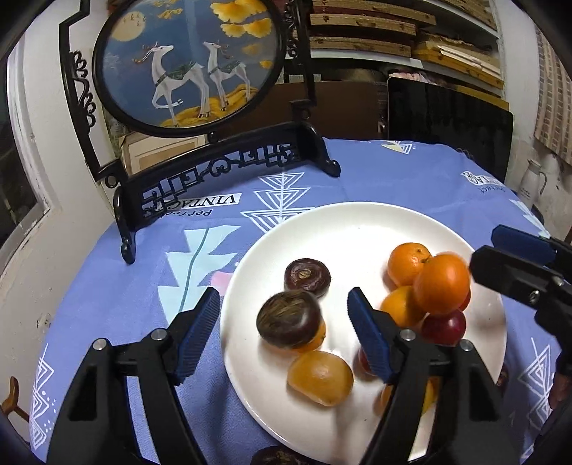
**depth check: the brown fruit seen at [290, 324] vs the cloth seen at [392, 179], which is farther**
cloth

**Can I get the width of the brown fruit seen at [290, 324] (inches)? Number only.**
1.6

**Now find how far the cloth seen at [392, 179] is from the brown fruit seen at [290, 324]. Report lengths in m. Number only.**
0.340

